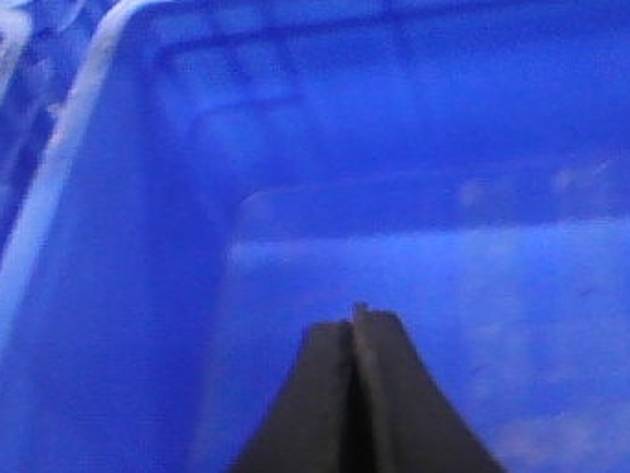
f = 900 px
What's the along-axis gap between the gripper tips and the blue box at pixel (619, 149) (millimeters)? 385 mm
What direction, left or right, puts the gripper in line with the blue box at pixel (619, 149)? Right
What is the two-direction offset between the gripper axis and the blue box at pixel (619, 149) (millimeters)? 155 mm right; 116 mm down
